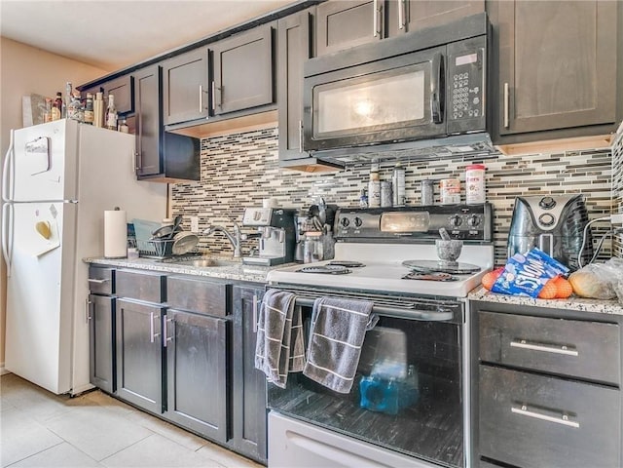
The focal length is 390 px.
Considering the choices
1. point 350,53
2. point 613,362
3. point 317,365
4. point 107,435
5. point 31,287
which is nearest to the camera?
point 613,362

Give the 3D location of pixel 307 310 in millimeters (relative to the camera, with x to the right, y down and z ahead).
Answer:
(-17, 298, 1529)

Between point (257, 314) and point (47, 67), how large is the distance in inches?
106

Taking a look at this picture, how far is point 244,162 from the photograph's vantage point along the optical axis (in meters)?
2.63

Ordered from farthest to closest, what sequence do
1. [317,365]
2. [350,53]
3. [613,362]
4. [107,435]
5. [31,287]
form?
[31,287], [107,435], [350,53], [317,365], [613,362]

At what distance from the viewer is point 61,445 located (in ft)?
6.36

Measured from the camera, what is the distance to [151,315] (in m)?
2.11

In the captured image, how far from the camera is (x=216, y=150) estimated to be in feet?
9.16

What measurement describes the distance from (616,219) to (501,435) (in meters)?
0.82

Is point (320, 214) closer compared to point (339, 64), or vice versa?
point (339, 64)

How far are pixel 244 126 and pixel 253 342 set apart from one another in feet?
4.82

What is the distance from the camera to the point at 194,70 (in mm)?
2371

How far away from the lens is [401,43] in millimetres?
1578

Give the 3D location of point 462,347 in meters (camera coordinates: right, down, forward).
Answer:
(0.48, 0.36, 1.23)

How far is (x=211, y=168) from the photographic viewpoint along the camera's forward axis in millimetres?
2820

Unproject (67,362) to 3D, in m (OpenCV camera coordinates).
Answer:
(-1.50, 0.79, 2.41)

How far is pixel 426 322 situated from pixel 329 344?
348 millimetres

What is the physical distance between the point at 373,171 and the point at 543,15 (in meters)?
0.93

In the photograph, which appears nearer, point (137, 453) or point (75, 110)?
point (137, 453)

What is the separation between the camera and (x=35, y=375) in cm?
253

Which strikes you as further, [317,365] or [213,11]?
[213,11]

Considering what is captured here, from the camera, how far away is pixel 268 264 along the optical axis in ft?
6.56

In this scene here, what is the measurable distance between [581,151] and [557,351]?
3.05 ft
